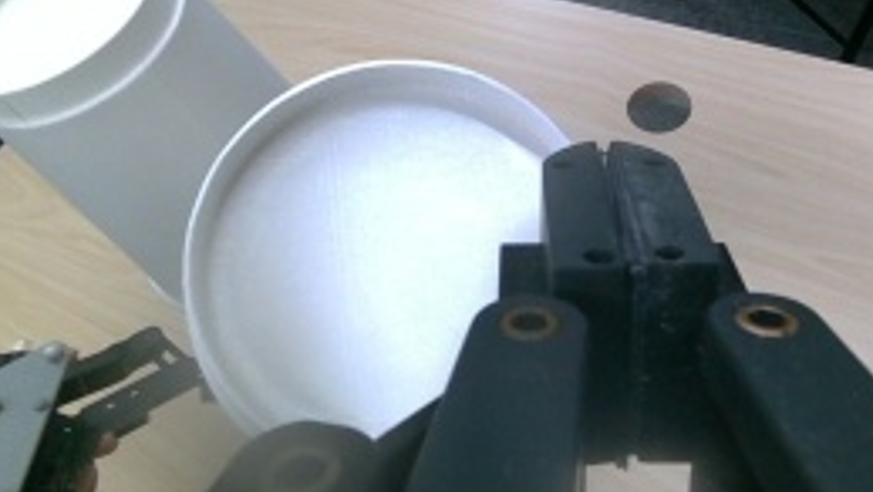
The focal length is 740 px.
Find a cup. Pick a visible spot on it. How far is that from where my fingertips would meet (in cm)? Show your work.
Where the fingertips would meet: pixel (596, 203), depth ≈ 11.2 cm
Cup: pixel (99, 65), depth ≈ 19.2 cm
Forward = object depth - fingertip depth = 19.2 - 11.2 = 8.0 cm
Right of the fingertips ≈ -12.5 cm
Down from the fingertips ≈ -3.2 cm
Total distance = √(forward² + right² + down²) = √(8.0² + (-12.5)² + (-3.2)²) = 15.2 cm
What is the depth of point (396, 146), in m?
0.162
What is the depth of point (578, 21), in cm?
63.7
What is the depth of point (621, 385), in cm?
8.2
